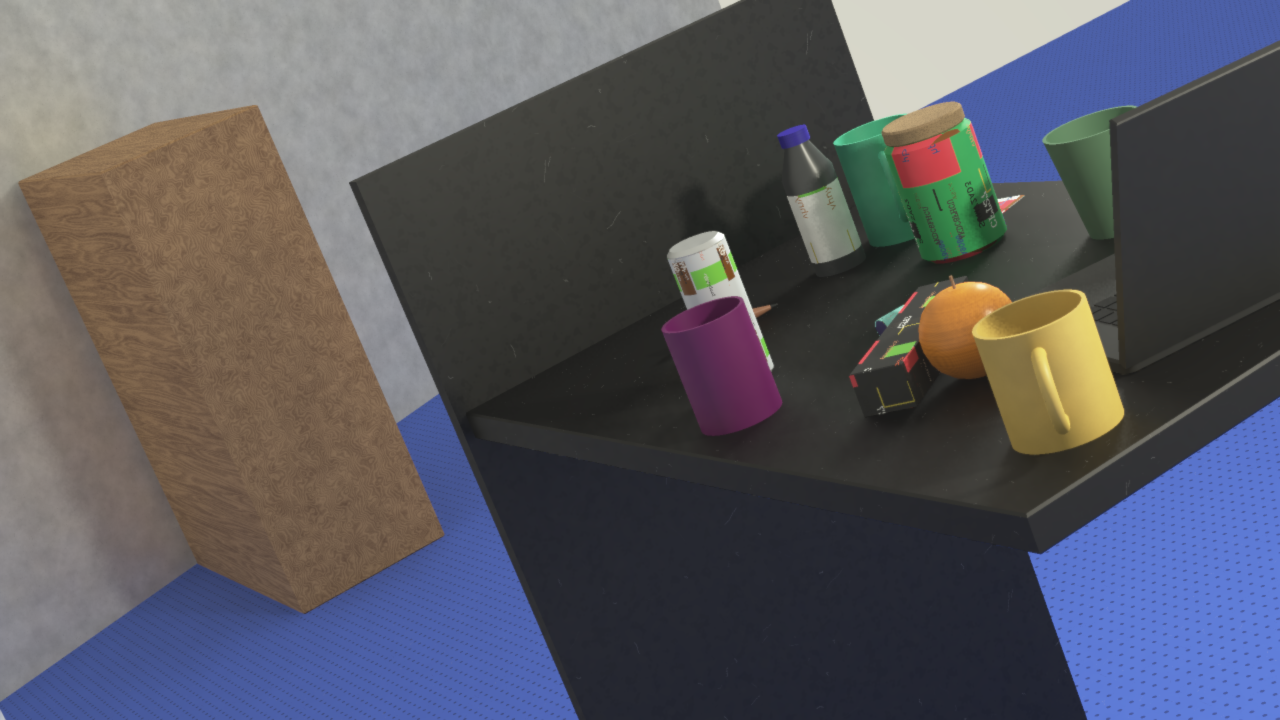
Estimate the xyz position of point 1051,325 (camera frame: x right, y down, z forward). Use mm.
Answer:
(273, -23, 1365)

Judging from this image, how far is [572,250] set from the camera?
212.7 centimetres

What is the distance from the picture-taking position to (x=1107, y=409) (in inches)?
54.71

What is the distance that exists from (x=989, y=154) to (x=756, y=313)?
14.197ft

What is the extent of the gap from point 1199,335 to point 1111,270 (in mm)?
205

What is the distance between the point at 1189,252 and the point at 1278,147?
0.093 m

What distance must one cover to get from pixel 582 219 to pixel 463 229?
0.135 m

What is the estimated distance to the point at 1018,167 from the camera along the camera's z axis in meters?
5.888

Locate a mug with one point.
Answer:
[1048, 372]

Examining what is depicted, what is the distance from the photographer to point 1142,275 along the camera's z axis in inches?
55.96

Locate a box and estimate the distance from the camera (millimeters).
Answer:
[898, 360], 1582 millimeters

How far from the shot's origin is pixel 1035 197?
6.673 feet

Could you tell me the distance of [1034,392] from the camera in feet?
4.527

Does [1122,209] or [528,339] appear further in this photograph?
[528,339]

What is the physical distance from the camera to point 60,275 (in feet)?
16.458

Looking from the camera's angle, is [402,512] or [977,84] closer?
[402,512]

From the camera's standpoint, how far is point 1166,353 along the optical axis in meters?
1.478

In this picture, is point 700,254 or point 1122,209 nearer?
point 1122,209

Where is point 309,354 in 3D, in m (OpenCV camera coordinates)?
(-0.720, -0.012, 4.483)
